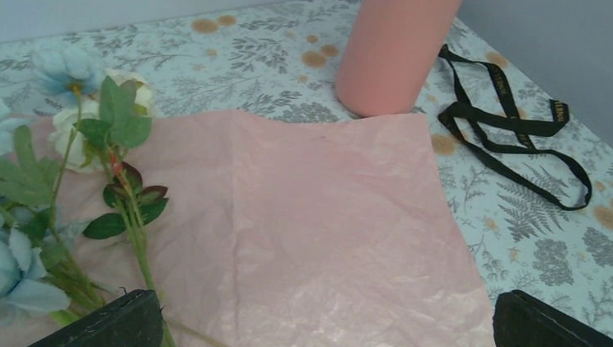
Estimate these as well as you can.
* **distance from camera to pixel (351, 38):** 18.0 inches.
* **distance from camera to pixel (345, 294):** 13.9 inches.
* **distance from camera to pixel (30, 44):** 19.3 inches.
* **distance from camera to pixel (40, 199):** 11.6 inches.
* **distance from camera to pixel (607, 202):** 19.4 inches.
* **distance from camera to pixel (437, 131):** 20.5 inches.
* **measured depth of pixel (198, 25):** 22.6 inches.
